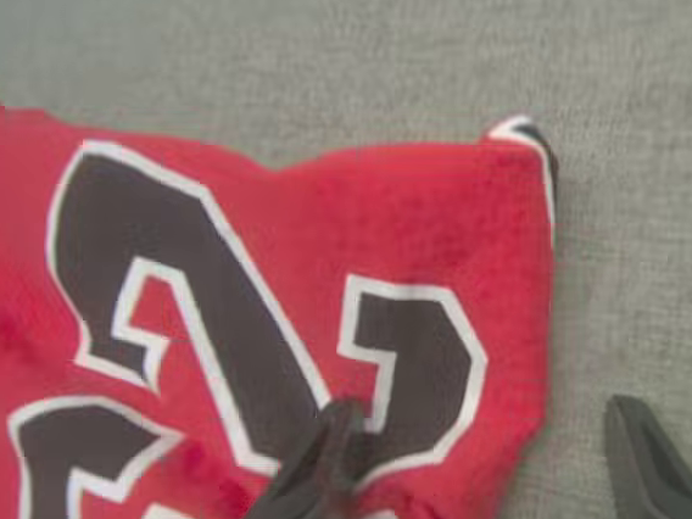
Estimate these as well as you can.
camera distance difference point (10, 88) vs point (640, 204): 14.7 cm
point (526, 57) camera depth: 13.1 cm
3D dist point (640, 204) to point (526, 57): 4.5 cm
point (608, 244) depth estimate: 10.3 cm
point (407, 396) camera range: 9.8 cm
distance from camera to point (495, 414): 9.2 cm
point (620, 109) depth value: 11.4 cm
point (608, 244) → point (407, 396) length: 4.5 cm
